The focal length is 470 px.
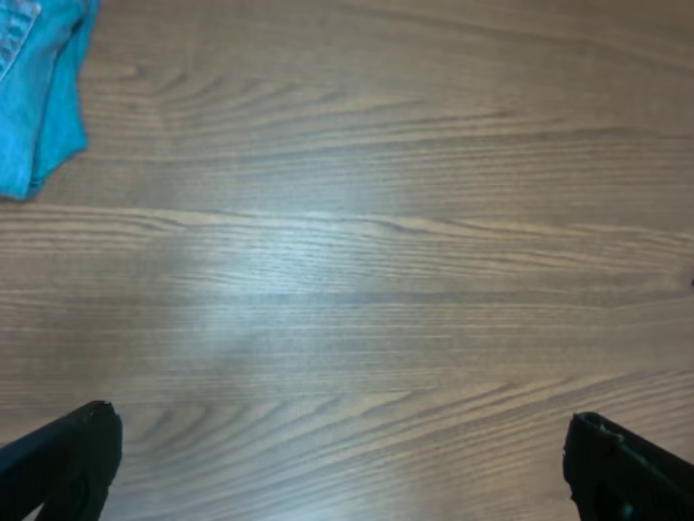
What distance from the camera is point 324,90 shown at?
44.1cm

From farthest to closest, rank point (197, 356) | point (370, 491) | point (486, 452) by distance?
1. point (486, 452)
2. point (370, 491)
3. point (197, 356)

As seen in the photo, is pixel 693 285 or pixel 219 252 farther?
pixel 693 285

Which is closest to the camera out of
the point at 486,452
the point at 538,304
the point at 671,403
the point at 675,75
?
the point at 486,452

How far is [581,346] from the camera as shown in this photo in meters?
0.50

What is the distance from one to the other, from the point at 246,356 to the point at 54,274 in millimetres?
161

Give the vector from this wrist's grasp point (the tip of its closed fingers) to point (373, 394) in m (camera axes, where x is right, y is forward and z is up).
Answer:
(0.025, 0.329, -0.087)

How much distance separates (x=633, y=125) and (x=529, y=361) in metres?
0.32

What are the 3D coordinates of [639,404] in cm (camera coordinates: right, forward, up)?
(32.3, 51.4, -15.9)

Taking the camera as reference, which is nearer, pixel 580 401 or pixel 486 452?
pixel 486 452

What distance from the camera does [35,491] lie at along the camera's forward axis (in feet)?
0.23

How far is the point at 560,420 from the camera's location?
0.48 metres

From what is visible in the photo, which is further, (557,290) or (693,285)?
(693,285)

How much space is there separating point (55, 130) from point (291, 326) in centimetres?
23.7

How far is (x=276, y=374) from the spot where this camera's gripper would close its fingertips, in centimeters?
31.7

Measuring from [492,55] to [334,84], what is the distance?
18.5cm

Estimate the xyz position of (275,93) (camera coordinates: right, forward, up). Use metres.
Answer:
(-0.065, 0.426, 0.151)

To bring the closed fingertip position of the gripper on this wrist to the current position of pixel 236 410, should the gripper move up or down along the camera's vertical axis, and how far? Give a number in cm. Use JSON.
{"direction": "down", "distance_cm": 9.0}

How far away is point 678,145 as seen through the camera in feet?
1.88

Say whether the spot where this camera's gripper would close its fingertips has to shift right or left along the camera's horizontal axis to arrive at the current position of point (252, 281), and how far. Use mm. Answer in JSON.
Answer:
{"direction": "left", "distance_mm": 80}

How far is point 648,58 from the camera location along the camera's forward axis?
1.882 feet

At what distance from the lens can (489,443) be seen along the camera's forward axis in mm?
454

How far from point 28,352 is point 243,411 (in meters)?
0.17

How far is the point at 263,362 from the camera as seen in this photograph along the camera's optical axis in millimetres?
398

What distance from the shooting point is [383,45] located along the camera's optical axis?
1.524 ft

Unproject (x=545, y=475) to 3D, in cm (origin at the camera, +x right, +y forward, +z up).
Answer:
(20.0, 47.0, -21.6)

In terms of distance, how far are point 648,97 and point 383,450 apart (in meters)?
0.52
